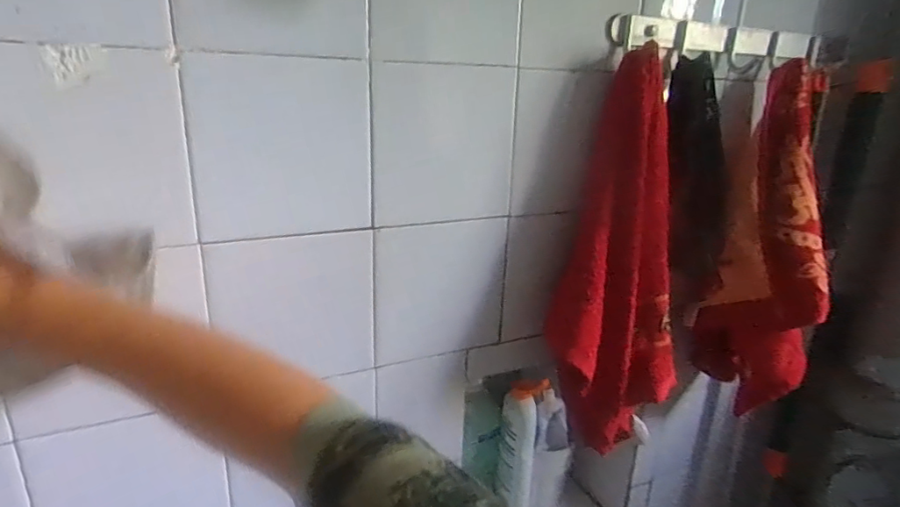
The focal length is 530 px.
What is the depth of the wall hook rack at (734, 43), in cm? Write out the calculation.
Edges: (606, 34), (832, 59)
Actual span ≈ 27.7 cm
Span in pixels = √((832 - 606)² + (59 - 34)²) = 227 px
Depth = focal length × actual span / span in pixels = 530 × 27.7 / 227 = 64.7 cm
